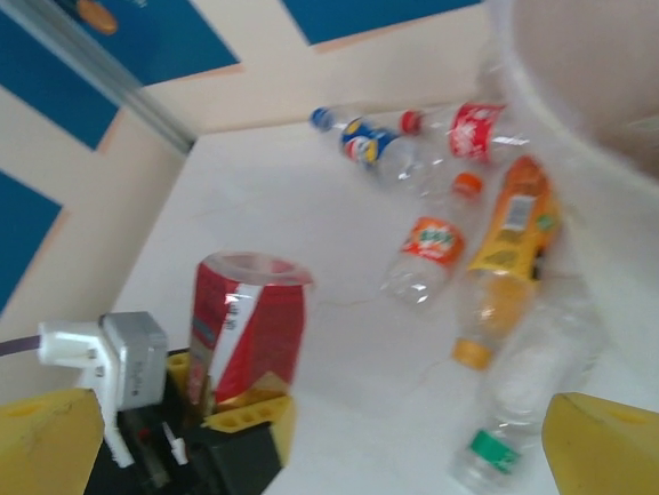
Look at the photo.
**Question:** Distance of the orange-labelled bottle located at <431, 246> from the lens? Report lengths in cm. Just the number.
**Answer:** 43.7

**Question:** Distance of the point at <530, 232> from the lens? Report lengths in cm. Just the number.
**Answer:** 39.7

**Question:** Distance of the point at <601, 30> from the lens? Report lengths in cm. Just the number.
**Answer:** 26.5

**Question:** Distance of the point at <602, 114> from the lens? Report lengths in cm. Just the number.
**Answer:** 30.3

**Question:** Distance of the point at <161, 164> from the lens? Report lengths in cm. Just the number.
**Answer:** 87.1

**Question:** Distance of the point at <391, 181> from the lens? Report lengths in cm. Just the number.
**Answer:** 53.6

